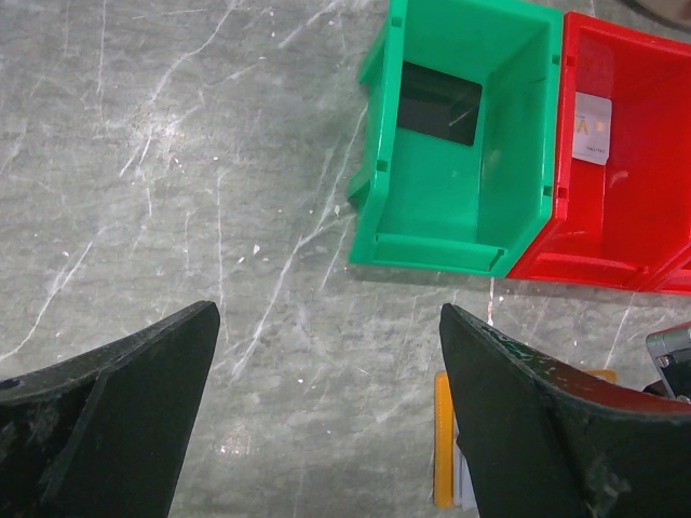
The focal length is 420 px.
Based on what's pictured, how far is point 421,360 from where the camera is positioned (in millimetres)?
332

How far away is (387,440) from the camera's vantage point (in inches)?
12.78

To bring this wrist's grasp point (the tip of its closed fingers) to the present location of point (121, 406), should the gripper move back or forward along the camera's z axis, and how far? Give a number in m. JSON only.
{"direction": "back", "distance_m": 0.062}

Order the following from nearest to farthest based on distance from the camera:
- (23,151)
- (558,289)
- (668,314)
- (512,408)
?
(512,408), (23,151), (558,289), (668,314)

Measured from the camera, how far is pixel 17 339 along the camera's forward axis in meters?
0.275

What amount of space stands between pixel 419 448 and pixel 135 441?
279 millimetres

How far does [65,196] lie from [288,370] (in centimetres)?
19.5

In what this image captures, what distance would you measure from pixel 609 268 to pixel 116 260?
361mm

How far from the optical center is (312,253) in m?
0.317

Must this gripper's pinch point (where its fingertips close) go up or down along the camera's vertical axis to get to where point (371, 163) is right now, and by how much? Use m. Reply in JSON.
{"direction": "up", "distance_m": 0.078}

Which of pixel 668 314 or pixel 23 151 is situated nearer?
pixel 23 151

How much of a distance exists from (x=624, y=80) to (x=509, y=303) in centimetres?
20.1

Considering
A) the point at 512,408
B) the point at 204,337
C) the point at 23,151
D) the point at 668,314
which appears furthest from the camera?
the point at 668,314

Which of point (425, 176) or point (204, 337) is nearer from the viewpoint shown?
point (204, 337)

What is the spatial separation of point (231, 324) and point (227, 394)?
0.164 feet

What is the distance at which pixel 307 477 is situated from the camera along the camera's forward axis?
0.311 meters

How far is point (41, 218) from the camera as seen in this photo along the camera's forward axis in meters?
0.281

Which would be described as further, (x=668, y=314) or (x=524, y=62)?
(x=668, y=314)

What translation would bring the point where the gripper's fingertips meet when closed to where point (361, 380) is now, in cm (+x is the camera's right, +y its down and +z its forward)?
(1.1, 7.2, 17.3)

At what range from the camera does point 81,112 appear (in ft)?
0.945

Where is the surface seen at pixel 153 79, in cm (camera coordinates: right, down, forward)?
(-13.6, -13.0, 29.8)

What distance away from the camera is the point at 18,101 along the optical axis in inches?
11.03

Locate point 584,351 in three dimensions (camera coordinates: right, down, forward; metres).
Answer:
(0.208, 0.078, 0.363)

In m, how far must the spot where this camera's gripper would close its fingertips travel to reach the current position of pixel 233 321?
0.176

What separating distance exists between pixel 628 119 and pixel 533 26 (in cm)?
14.2

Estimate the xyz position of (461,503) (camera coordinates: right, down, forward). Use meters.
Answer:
(0.093, 0.193, 0.334)

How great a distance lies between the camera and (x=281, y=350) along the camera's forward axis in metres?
0.310
